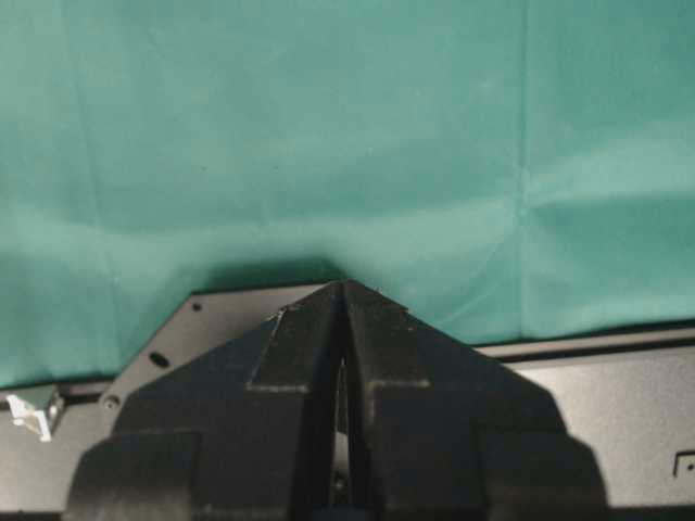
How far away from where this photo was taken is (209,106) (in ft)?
0.81

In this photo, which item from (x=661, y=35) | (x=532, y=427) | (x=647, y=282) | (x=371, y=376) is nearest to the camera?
(x=532, y=427)

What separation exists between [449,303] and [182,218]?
0.10m

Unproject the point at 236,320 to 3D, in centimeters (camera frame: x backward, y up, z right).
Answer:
(-25.8, -1.8, -3.9)

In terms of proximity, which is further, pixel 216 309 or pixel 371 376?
pixel 216 309

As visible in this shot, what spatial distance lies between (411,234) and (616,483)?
13.5 cm

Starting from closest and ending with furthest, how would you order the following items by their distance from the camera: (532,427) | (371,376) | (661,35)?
(532,427) → (371,376) → (661,35)

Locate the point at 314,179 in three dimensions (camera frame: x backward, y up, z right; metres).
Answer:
(-0.256, 0.033, -0.010)

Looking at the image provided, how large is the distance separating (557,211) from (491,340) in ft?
0.18

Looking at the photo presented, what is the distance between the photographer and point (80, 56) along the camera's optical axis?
0.24 m

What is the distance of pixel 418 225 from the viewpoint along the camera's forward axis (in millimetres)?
261

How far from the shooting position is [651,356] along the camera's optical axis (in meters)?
0.27

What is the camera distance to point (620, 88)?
9.63 inches

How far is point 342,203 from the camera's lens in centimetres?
25.9

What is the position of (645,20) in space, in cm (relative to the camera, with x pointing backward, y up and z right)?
(-23.7, 8.4, 10.2)

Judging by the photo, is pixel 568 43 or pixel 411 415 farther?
pixel 568 43

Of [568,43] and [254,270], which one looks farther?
[254,270]

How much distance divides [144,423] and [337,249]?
17.8cm

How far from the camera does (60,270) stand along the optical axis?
0.874 feet

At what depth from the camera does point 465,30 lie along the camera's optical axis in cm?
23.8

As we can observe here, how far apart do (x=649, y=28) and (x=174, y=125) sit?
0.545 ft

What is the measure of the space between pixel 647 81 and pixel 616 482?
158 millimetres

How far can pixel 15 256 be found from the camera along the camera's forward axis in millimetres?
265
